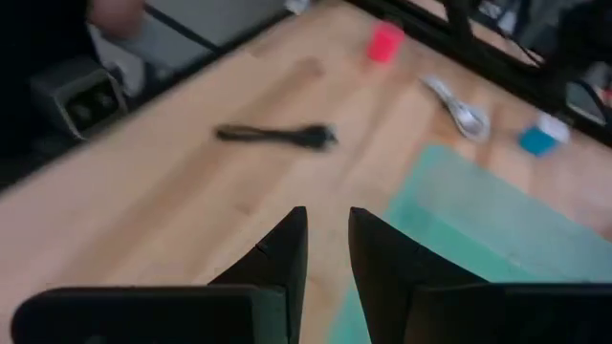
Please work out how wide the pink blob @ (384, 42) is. Around 3.8 cm, I'd say.
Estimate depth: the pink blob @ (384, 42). Roughly 40.7 cm.
